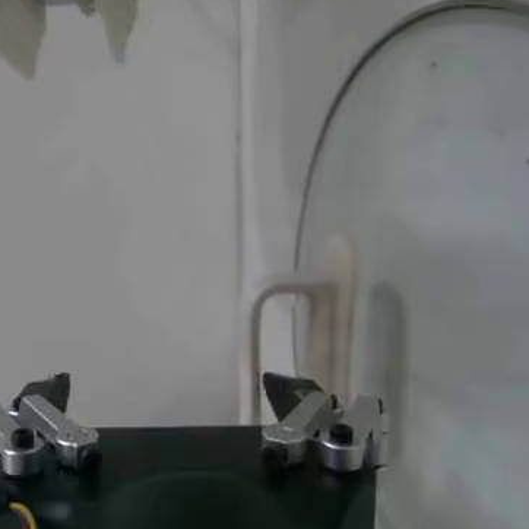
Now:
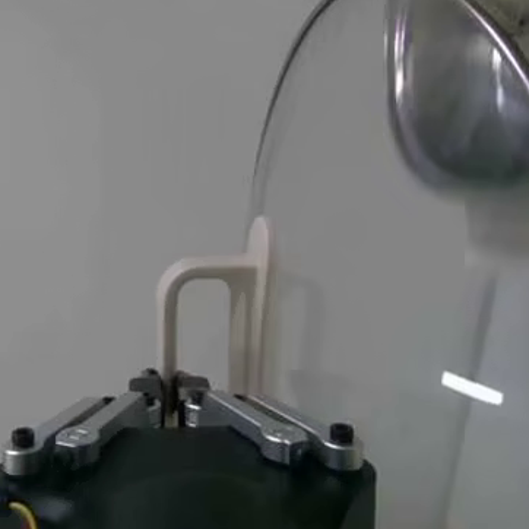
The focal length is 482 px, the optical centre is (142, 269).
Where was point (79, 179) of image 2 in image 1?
out of view
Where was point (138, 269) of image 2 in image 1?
out of view
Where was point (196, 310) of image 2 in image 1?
out of view
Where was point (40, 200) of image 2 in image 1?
out of view
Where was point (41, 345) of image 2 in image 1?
out of view
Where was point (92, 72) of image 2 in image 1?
out of view
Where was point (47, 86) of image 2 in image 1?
out of view
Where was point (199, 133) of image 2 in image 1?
out of view
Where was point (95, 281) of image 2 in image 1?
out of view
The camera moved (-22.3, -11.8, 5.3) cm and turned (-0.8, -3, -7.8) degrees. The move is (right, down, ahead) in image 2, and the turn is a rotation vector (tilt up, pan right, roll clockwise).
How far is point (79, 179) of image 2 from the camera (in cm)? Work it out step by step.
Same point in image 1: out of view, so can't triangulate
Depth ≈ 55.5 cm
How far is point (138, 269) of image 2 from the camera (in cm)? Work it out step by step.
Same point in image 1: out of view, so can't triangulate
Depth ≈ 56.6 cm
